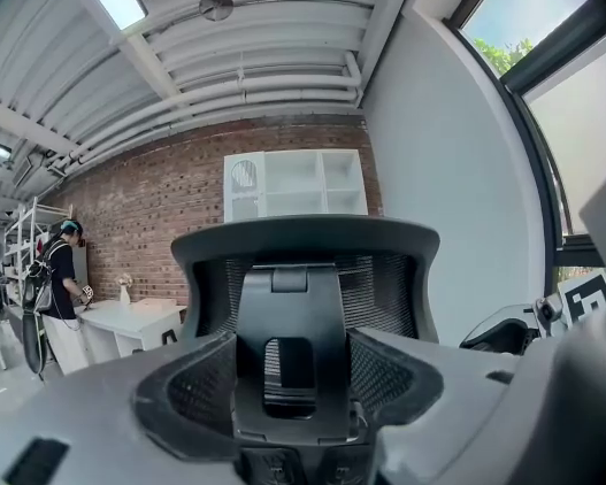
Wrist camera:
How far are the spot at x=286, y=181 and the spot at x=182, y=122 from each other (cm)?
126 cm
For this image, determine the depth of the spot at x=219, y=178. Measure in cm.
144 cm
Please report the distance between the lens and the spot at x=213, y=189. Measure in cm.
143 cm
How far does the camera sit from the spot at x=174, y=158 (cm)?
141 cm
